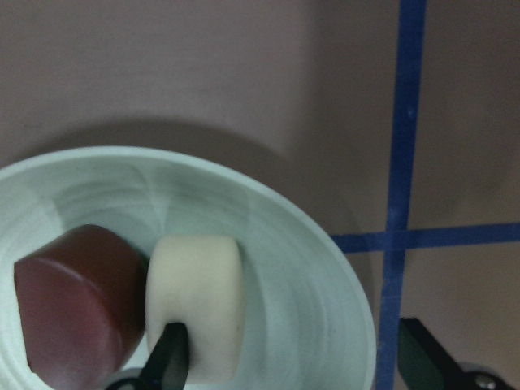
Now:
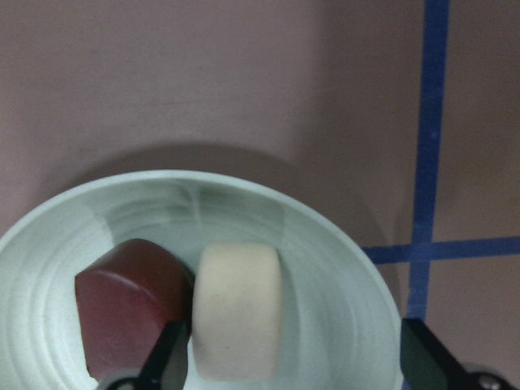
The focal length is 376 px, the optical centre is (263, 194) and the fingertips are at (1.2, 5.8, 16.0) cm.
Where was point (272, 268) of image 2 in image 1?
[231, 262]
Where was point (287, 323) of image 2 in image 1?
[251, 316]
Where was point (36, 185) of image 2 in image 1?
out of view
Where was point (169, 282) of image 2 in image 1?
[119, 274]
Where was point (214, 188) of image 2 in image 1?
[171, 169]
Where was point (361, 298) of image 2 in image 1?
[330, 289]
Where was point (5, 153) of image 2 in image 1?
out of view
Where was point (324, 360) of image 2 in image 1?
[293, 354]
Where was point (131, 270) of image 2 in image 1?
[76, 260]
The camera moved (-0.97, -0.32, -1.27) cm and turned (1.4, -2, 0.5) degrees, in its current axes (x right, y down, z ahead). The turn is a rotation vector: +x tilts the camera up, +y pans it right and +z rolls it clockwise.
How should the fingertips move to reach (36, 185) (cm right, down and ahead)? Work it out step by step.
In image 1: out of view, so can't triangulate
Depth by eye ≈ 17.0 cm
Right of the camera = (x - centre x) * depth / focal length = (36 - 263) * 17.0 / 376 = -10.3 cm
Down from the camera = (y - centre y) * depth / focal length = (185 - 194) * 17.0 / 376 = -0.4 cm
From the fingertips = (right, down, depth) - fingertips = (-10.3, -0.4, 17.0) - (1.2, 5.8, 16.0) = (-11.5, -6.2, 1.0) cm
Would closing now pinch that exact spot? no
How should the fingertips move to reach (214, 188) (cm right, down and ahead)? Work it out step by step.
In image 1: (171, 169)
Lens distortion: small
Without the rotation = (171, 169) rotated by (-1.4, 2, -0.5) degrees = (185, 179)
Disparity in x = 185 - 214 = -29 px
Pixels from centre = 185 - 263 = -78 px
Depth = (focal length * move right - pixels from centre * move ahead) / disparity = (376 * (-0.97) - (-78) * (-1.27)) / (-29) = (-364.72 - 99.06) / (-29) = -463.78 / (-29) = 16.0 cm
Right of the camera = (x - centre x) * depth / focal length = (214 - 263) * 16.0 / 376 = -2.1 cm
Down from the camera = (y - centre y) * depth / focal length = (188 - 194) * 16.0 / 376 = -0.3 cm
From the fingertips = (right, down, depth) - fingertips = (-2.1, -0.3, 16.0) - (1.2, 5.8, 16.0) = (-3.3, -6.1, 0.0) cm
Would closing now pinch that exact spot? no
